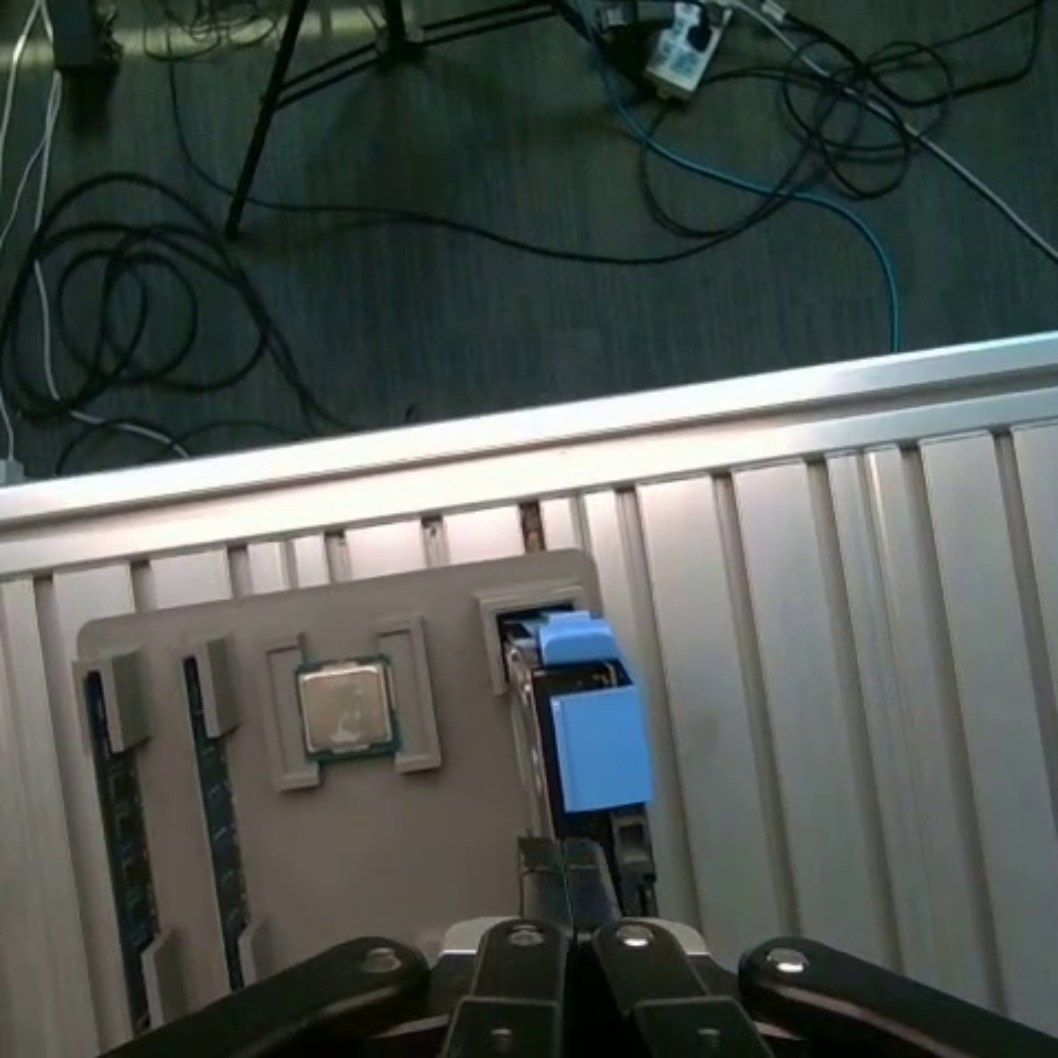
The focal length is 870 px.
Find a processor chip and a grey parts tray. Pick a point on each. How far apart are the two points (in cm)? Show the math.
Processor chip: at (342, 706), depth ≈ 33.2 cm
Grey parts tray: at (455, 607), depth ≈ 34.7 cm
Gap across the image ≈ 5.6 cm
Depth gap = 34.7 − 33.2 = 1.5 cm
Distance = √(gap across the image² + depth gap²) = √(5.6² + 1.5²) = 5.8 cm
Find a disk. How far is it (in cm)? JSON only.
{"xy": [596, 739], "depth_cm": 19.4}
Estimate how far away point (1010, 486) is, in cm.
36.2
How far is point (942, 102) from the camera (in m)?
1.212
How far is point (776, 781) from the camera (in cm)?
35.5
